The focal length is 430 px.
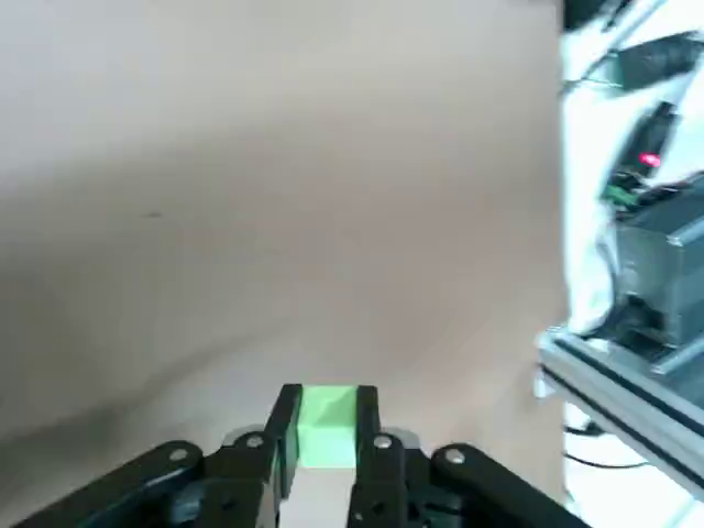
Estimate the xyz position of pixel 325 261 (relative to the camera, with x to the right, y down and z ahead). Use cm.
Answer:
(-2.0, -0.6, 29.2)

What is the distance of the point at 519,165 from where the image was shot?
33.0cm

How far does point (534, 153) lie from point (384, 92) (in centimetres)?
14.3

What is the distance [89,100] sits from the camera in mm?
212

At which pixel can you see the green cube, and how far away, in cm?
[326, 427], 13.0 cm

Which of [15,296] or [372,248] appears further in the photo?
[372,248]

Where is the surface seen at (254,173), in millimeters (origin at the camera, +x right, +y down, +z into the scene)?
(-60, -58, 256)

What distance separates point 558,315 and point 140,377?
1.165ft

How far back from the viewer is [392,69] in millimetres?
269

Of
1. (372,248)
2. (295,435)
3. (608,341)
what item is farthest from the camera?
(608,341)

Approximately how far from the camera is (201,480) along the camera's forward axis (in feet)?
0.323

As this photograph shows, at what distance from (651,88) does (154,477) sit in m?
0.455

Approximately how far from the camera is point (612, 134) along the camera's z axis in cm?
36.1

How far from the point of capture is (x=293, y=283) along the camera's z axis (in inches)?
11.33

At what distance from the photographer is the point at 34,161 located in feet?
0.695

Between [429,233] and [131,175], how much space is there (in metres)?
0.199

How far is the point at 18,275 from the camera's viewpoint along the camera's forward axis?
8.96 inches

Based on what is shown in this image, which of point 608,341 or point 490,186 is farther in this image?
point 608,341
